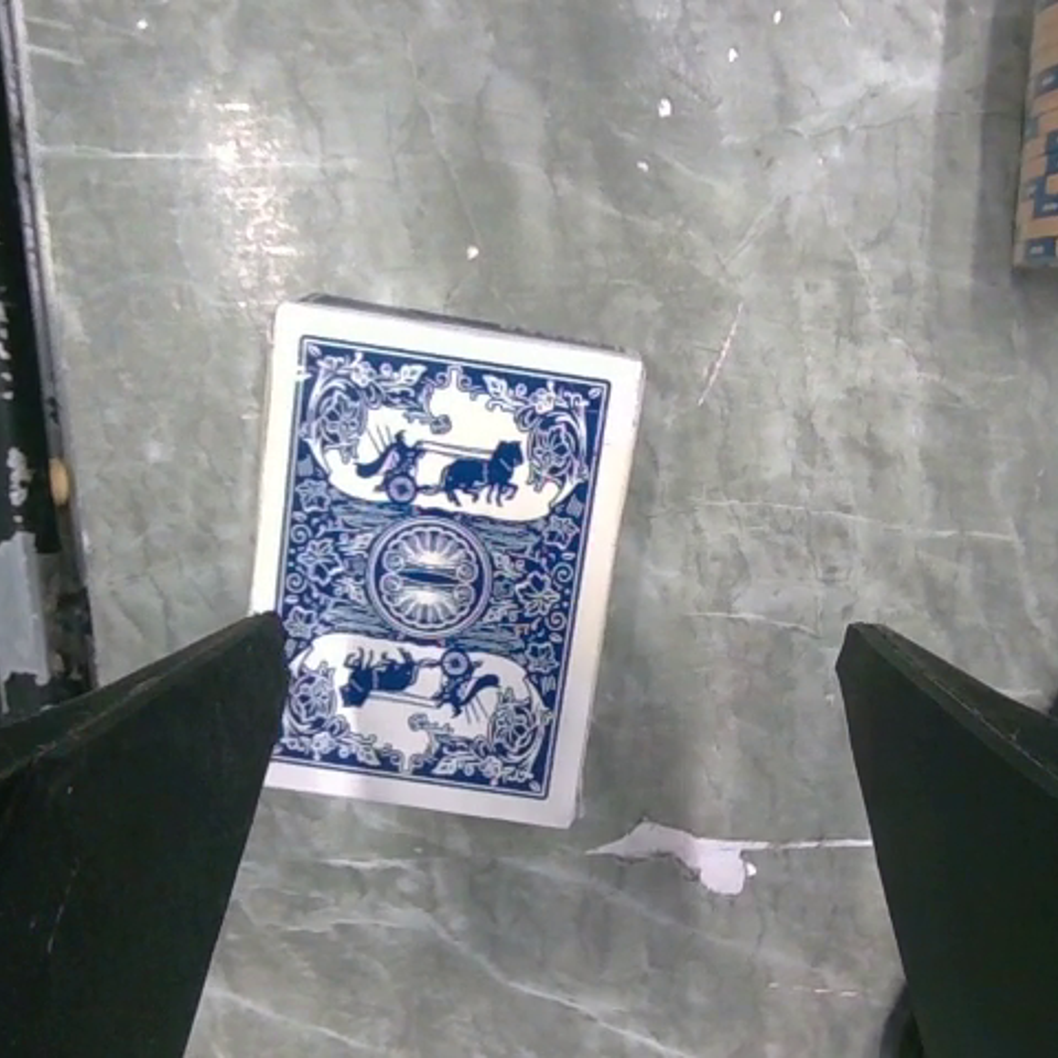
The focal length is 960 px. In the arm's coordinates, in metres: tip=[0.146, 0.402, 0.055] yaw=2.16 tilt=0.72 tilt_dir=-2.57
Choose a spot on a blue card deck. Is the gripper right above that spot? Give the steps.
Blue card deck: at (450, 428)
Spot straight below the gripper: (563, 604)
Error right in the image ≈ -0.019 m
Error up in the image ≈ 0.032 m
Image right, in the arm's axes = (cos(yaw), sin(yaw)) = (cos(2.16), sin(2.16)) = (-0.556, 0.831)
Image up, in the arm's axes = (-sin(yaw), cos(yaw)) = (-0.831, -0.556)
Move = error right × image right + error up × image up = -0.019 × (-0.556, 0.831) + 0.032 × (-0.831, -0.556) = (-0.016, -0.034) m
New position = tip + move = (0.146, 0.402) + (-0.016, -0.034) = (0.130, 0.368) m
Distance to move = √((-0.016)² + (-0.034)²) = 0.038 m
Lined up (within 0.02 m)? 0.038 ≥ 0.02, so no
